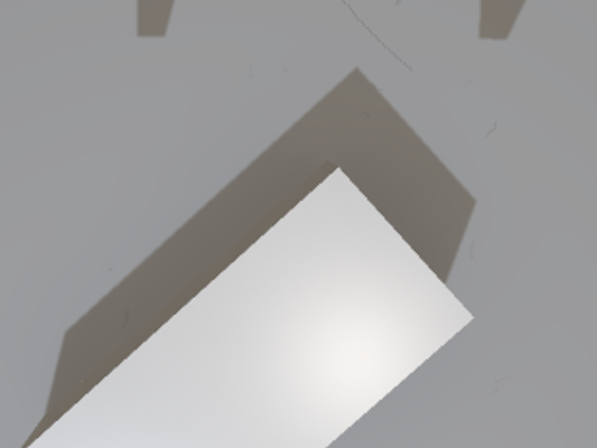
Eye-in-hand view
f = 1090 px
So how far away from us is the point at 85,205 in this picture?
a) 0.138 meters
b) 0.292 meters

b

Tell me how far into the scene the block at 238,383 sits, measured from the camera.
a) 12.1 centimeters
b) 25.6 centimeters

b

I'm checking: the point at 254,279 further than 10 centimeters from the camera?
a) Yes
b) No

a

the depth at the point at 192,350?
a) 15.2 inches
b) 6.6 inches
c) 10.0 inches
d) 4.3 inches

c

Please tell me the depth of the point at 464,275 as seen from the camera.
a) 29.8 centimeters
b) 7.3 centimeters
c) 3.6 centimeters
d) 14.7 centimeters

a

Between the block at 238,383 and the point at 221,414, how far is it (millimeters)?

9 millimeters

